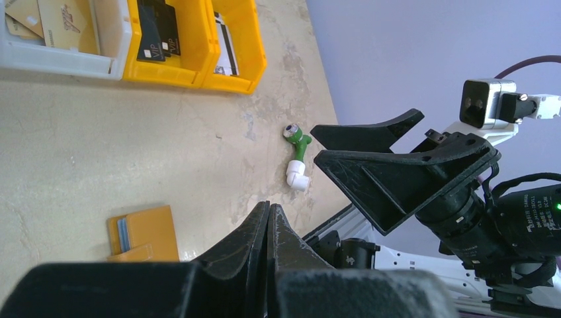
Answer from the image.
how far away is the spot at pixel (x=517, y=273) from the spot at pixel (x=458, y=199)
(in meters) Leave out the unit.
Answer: 0.125
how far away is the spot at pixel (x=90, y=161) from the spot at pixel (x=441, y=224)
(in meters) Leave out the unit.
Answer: 0.410
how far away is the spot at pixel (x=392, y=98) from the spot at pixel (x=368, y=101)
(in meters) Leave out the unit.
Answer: 0.068
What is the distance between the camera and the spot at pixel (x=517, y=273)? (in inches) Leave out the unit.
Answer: 11.3
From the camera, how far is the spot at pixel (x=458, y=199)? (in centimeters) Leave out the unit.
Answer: 24.7
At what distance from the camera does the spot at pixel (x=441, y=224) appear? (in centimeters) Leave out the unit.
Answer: 26.2
